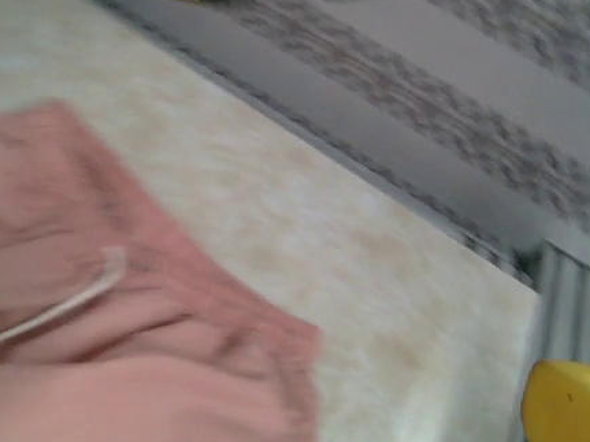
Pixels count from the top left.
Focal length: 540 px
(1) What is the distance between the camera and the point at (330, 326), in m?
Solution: Its depth is about 0.466 meters.
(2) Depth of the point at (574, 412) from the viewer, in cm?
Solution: 8.7 centimeters.
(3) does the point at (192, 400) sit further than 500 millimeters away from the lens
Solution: no
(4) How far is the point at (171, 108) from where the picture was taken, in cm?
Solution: I'd say 55.4 centimeters.
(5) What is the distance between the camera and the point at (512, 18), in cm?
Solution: Depth: 49.9 centimeters.
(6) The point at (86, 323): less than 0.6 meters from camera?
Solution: yes
